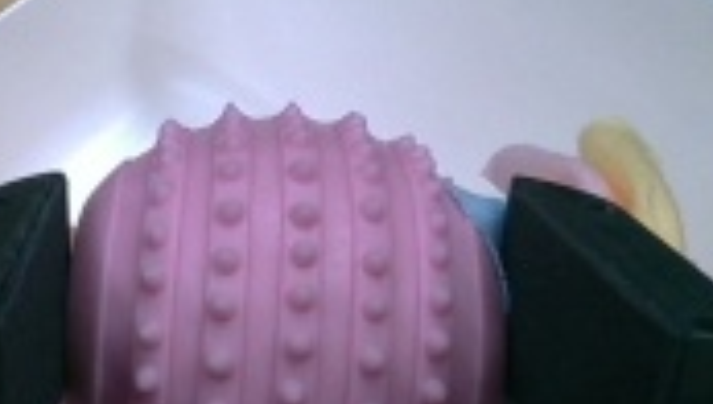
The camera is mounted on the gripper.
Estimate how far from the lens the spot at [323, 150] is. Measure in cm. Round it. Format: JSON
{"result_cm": 12}
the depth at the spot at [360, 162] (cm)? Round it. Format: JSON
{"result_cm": 11}
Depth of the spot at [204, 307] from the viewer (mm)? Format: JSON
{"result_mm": 94}
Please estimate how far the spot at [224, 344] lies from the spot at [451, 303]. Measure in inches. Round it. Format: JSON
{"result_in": 1}
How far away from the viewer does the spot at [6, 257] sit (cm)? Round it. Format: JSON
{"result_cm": 8}
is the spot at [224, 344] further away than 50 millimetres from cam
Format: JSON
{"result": true}
